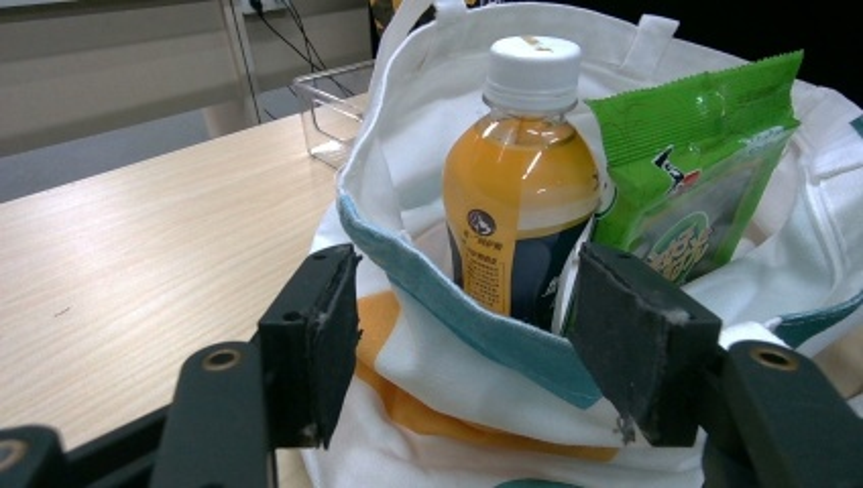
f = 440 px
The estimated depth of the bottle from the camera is 15.1 cm.
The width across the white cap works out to 2.9 cm.
